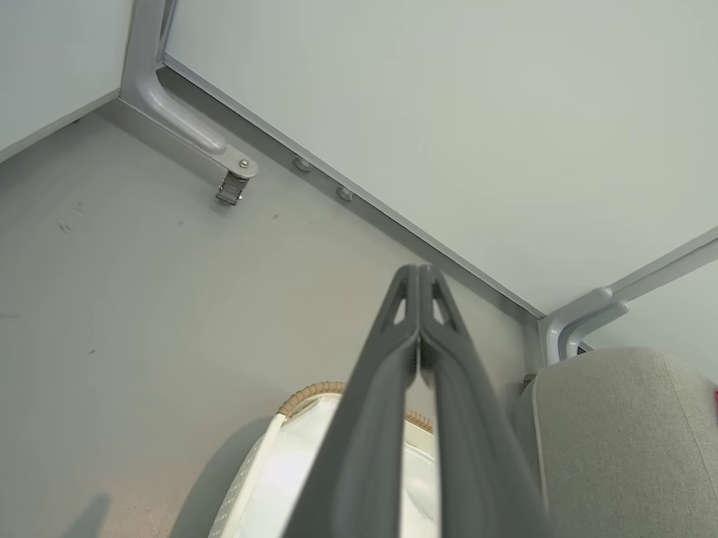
The distance between the lens and the seat at (629, 444) is 44.6 centimeters.
The seat at (629, 444) lies at a distance from the basket at (300, 394) of about 43.0 centimeters.
The distance between the camera and the basket at (300, 394) comes out to 38.1 centimeters.
From the lens, point (469, 110) is about 56.6 centimeters away.
The depth at point (702, 14) is 39.8 centimeters.
The vector from point (105, 271) to point (20, 286) has a length of 8.2 centimeters.
Looking through the camera, point (157, 384) is about 46.5 centimeters away.
Checking point (93, 361) against point (206, 290), the farther from the camera turns out to be point (206, 290).
